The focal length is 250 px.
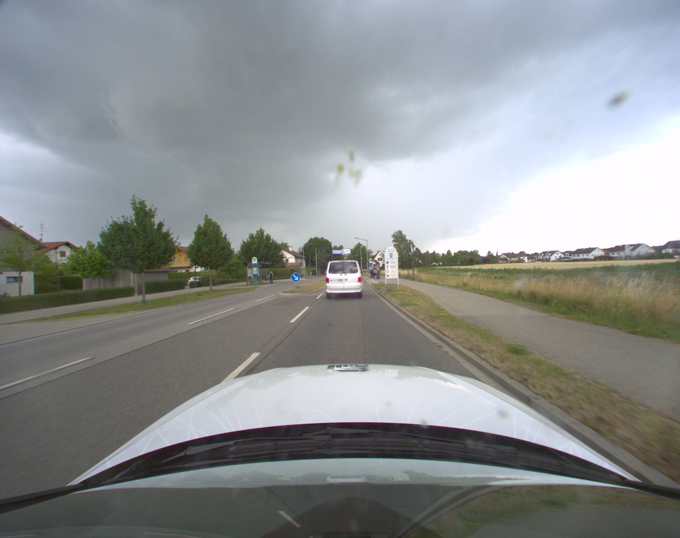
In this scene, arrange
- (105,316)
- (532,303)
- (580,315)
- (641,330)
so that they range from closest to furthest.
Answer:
(641,330) → (580,315) → (532,303) → (105,316)

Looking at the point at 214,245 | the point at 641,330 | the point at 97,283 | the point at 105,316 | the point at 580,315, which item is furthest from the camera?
the point at 97,283

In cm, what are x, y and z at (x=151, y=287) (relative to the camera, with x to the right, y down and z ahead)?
(-1768, 180, 2326)

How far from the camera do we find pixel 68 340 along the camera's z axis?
6.35 meters

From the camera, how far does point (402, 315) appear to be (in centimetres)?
814

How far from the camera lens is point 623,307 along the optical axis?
20.7ft

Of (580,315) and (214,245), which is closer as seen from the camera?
(580,315)

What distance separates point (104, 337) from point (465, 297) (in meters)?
12.8

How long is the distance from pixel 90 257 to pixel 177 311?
18210 mm

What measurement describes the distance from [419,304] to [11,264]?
39214mm

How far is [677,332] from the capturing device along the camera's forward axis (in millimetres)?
4828

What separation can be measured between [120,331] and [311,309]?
568 cm

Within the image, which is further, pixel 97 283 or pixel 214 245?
pixel 97 283

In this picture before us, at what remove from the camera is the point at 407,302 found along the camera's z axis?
9.77m

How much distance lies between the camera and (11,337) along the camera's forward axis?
295 inches

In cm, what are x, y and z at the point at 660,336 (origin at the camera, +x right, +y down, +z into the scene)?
(618, 133, 498)

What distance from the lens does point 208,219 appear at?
2289 centimetres

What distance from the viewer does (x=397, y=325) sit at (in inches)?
265

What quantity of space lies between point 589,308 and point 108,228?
22.1 meters

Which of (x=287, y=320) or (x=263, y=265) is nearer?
(x=287, y=320)

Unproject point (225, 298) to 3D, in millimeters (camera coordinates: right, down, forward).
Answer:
(-7632, 1923, 16289)

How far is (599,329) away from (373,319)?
17.0ft

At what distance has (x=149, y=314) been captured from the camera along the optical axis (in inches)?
408
